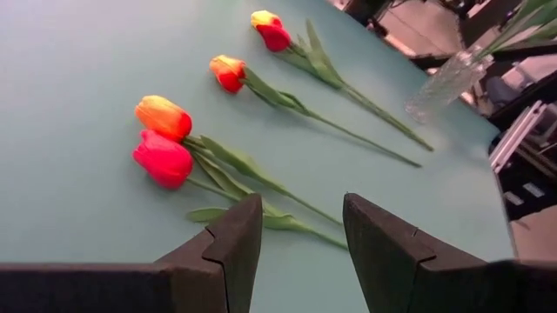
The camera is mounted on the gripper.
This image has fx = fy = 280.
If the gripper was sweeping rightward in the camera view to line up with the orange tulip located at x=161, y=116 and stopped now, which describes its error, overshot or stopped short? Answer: Overshot
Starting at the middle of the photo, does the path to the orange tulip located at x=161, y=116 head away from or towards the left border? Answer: Towards
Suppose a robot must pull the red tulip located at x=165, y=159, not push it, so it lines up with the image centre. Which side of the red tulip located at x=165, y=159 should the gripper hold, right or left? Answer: Right
